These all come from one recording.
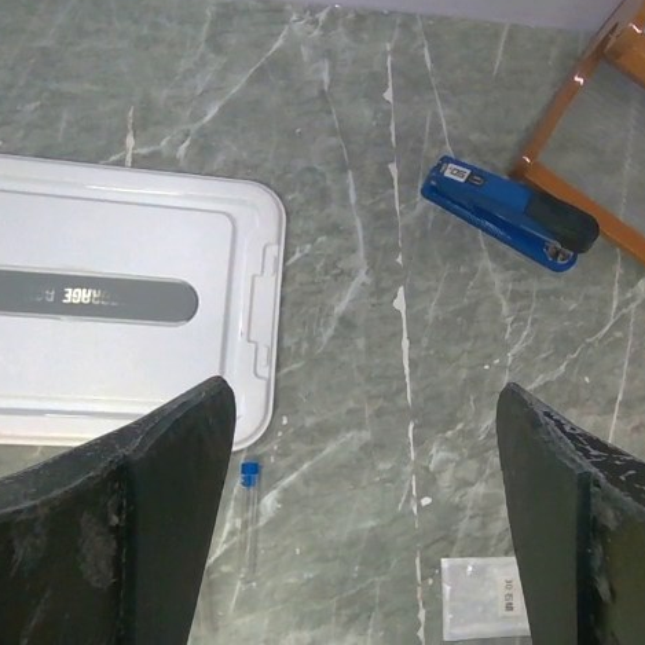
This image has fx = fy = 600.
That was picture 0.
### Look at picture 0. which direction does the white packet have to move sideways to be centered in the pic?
left

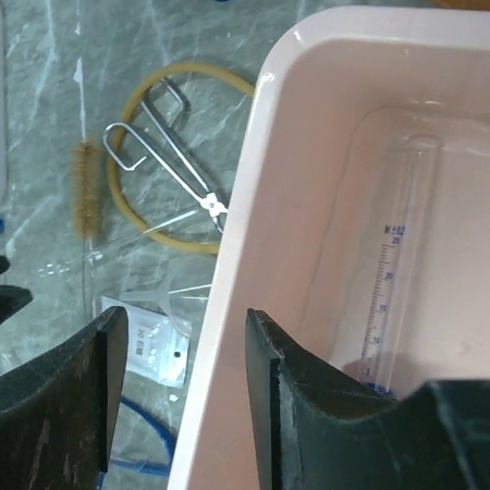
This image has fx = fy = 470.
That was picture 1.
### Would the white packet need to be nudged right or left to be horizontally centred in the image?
right

